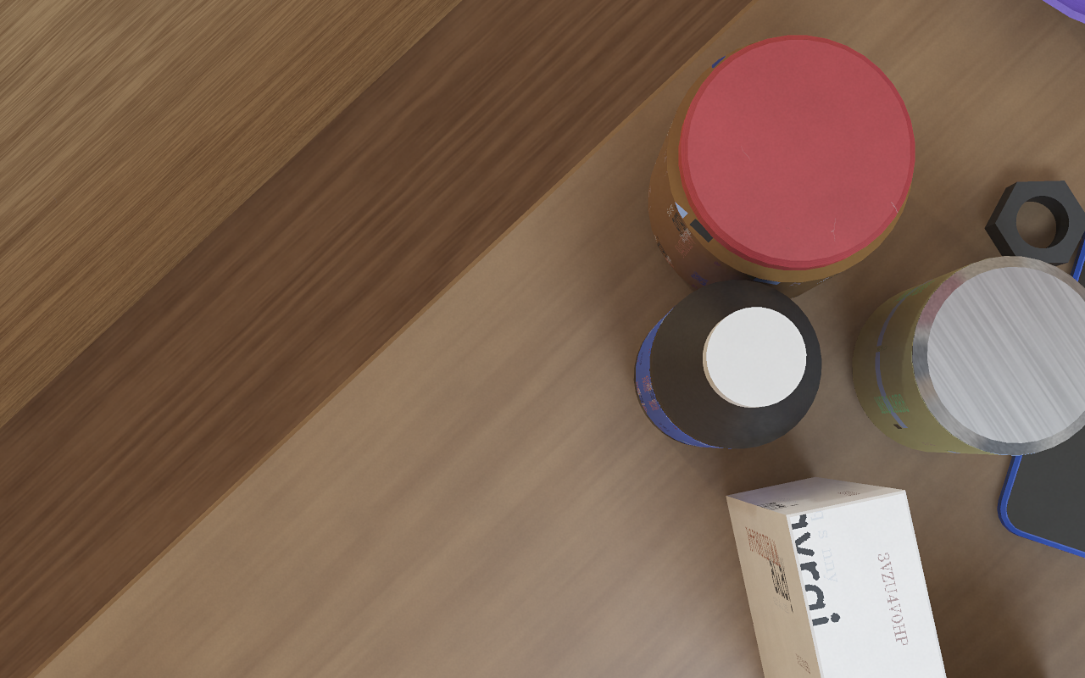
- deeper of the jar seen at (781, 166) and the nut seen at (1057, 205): The nut.
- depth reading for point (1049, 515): 0.688 m.
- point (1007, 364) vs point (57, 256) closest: Point (1007, 364).
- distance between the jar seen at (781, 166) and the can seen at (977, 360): 0.091 m.
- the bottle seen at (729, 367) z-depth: 0.528 m.
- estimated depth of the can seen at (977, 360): 0.578 m.
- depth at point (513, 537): 0.696 m.
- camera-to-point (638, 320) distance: 0.701 m.
